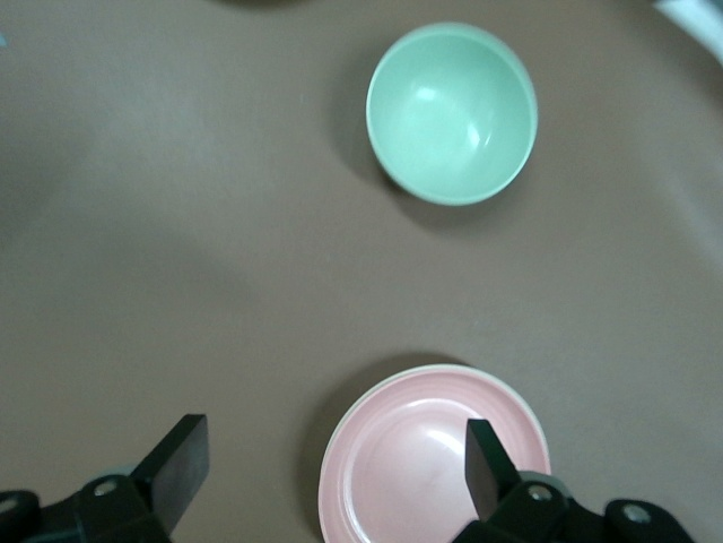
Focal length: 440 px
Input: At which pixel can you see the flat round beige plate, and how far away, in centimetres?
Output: <359, 398>, 34.6 centimetres
